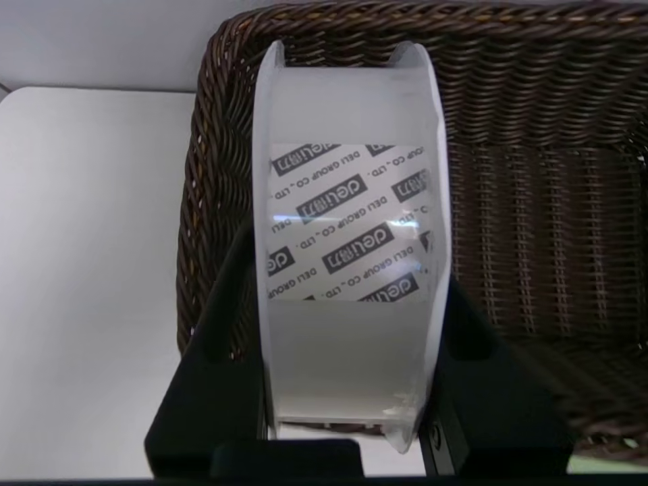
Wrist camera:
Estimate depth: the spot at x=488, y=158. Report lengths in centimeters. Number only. 30.3
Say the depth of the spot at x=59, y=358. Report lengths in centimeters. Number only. 30.5
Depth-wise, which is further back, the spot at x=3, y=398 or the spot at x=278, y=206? spot at x=3, y=398
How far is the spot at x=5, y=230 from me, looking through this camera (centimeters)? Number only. 32.6
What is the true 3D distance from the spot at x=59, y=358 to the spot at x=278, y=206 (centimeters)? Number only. 30.7
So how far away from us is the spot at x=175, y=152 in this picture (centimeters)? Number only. 32.9
